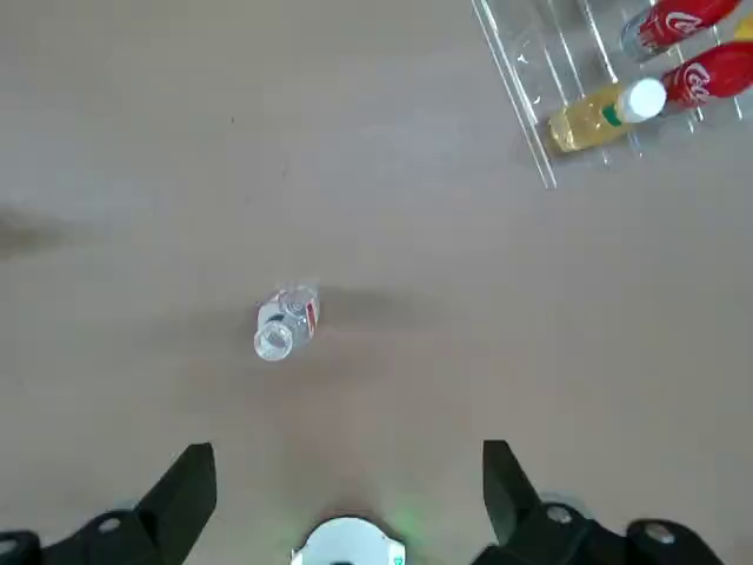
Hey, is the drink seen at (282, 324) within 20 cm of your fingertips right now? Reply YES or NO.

NO

